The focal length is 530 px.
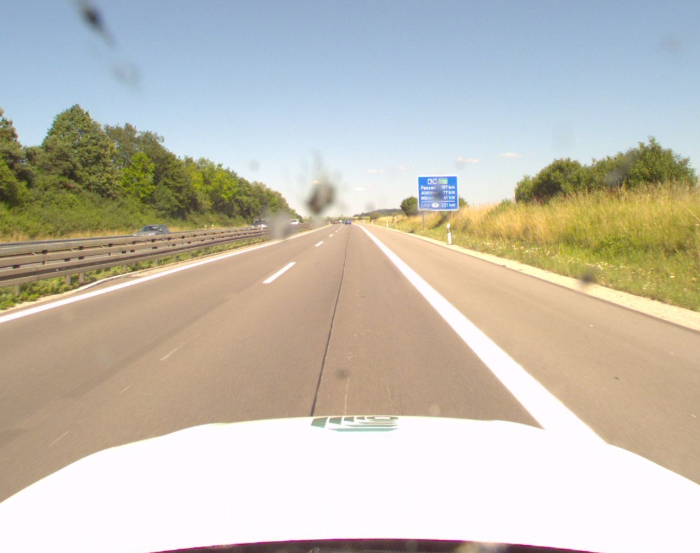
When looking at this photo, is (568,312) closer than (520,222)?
Yes

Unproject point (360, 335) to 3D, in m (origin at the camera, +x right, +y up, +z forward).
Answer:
(0.14, -0.72, 6.96)

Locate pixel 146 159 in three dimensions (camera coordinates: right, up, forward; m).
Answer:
(-26.67, 15.15, 68.68)

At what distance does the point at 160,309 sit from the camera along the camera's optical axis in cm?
939

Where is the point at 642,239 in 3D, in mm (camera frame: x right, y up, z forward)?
(7757, 1004, 14192)

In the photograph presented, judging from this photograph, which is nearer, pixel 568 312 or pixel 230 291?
pixel 568 312

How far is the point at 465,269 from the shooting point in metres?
14.5

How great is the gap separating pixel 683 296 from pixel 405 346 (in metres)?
5.92

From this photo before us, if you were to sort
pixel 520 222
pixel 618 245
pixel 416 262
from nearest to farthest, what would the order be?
1. pixel 618 245
2. pixel 416 262
3. pixel 520 222

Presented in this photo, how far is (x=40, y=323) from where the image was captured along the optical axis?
8.40 meters

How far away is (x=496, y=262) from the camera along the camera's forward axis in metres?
16.4

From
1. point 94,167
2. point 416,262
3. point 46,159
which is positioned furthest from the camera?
point 94,167

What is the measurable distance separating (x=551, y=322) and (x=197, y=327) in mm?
4961

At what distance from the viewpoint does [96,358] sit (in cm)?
615

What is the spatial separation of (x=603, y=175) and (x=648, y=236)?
9999 mm

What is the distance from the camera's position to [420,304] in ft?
30.1

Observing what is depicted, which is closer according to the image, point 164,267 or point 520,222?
point 164,267

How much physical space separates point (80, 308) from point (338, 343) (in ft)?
19.2

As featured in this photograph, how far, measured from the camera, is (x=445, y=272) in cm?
1420

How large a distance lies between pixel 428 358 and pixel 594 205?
15.0m

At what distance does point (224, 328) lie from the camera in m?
7.65

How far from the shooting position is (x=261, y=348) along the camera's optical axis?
21.0 feet

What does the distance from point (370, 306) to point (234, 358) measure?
3.59 metres
